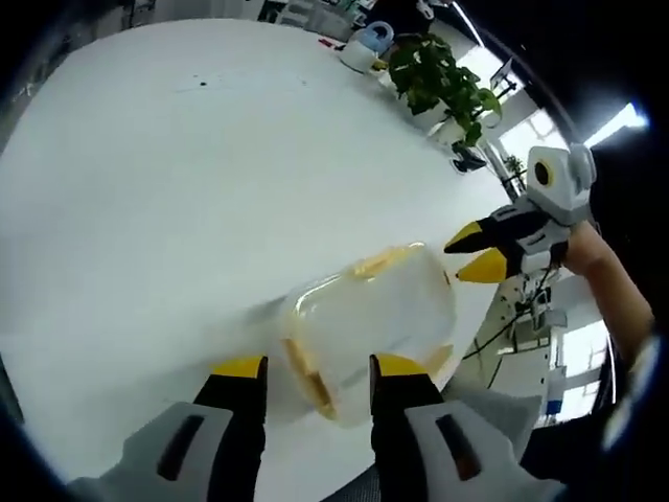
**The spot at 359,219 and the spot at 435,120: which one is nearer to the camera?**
The spot at 359,219, it seems.

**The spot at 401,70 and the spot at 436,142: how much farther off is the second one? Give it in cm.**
About 12.2 cm.

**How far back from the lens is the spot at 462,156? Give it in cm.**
The depth is 63.8 cm.

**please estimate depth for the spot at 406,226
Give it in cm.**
It's 33.1 cm away.

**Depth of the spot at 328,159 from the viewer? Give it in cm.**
The depth is 29.6 cm.

